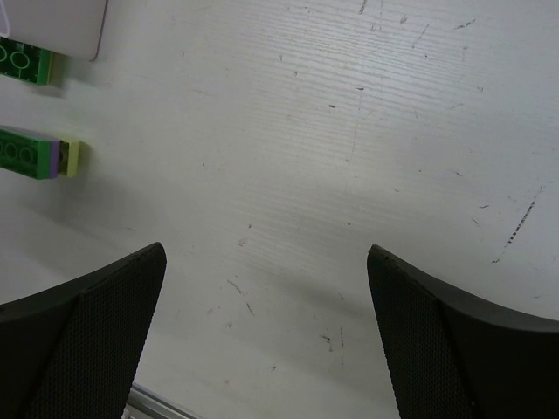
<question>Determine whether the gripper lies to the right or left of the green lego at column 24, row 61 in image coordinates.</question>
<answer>Right</answer>
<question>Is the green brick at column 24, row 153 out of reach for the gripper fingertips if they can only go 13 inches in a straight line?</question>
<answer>Nope</answer>
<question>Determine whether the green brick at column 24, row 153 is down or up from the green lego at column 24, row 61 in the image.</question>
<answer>Down</answer>
